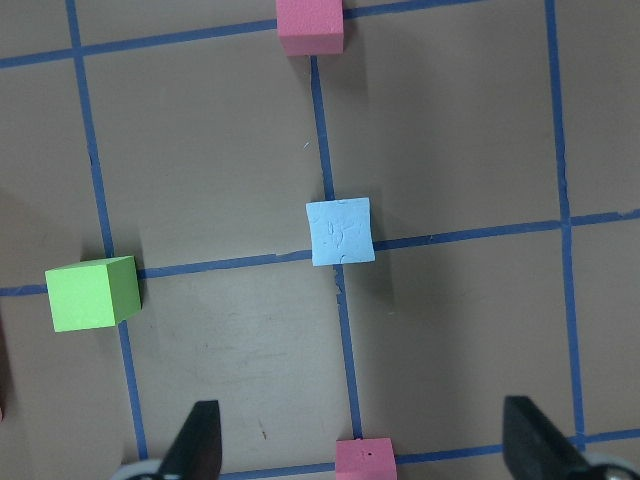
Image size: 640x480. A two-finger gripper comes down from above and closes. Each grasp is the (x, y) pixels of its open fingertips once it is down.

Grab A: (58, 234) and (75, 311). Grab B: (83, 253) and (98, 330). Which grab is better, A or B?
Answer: B

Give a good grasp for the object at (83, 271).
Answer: [[96, 251], [96, 332]]

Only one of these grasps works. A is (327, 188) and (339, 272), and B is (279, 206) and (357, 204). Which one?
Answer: A

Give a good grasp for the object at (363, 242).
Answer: [[301, 233], [379, 226]]

